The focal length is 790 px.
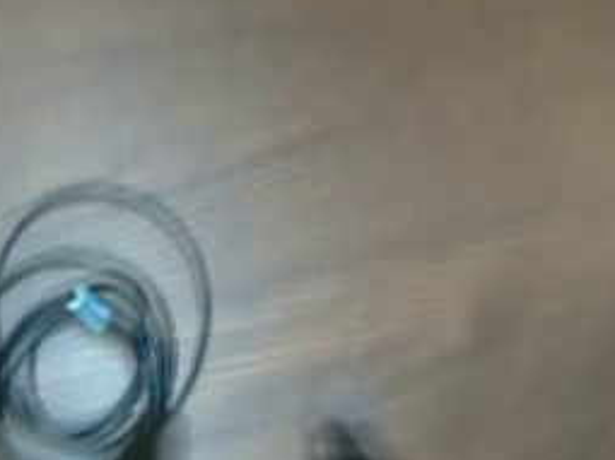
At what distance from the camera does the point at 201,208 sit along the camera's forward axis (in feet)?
1.853

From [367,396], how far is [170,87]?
0.269 meters

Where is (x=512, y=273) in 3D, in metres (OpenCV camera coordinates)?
(0.164, 0.034, 0.649)

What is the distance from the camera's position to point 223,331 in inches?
21.62

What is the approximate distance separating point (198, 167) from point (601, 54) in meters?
0.417

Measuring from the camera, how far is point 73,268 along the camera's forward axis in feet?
1.709

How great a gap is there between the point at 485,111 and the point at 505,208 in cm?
8.6

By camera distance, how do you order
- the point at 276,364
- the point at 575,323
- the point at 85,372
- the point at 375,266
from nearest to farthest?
the point at 85,372
the point at 276,364
the point at 375,266
the point at 575,323

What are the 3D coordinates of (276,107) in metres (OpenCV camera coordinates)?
(-0.025, -0.096, 0.608)

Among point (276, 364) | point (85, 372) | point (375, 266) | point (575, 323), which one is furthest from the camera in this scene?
point (575, 323)

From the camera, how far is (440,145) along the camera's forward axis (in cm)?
65.5

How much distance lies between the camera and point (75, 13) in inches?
22.27

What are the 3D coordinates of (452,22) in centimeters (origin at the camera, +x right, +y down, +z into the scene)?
(12.7, -18.5, 69.4)

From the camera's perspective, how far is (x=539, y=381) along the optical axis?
24.86 inches

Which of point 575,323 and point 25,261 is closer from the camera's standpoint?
point 25,261

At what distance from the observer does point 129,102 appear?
565mm

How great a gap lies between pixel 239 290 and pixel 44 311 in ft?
0.443

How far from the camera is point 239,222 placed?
1.881 feet

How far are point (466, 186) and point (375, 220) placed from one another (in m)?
0.092

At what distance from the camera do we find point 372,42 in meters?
0.657

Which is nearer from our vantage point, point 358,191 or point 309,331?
point 309,331

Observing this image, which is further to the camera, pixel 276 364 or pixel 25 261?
pixel 276 364

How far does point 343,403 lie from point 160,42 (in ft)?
0.984
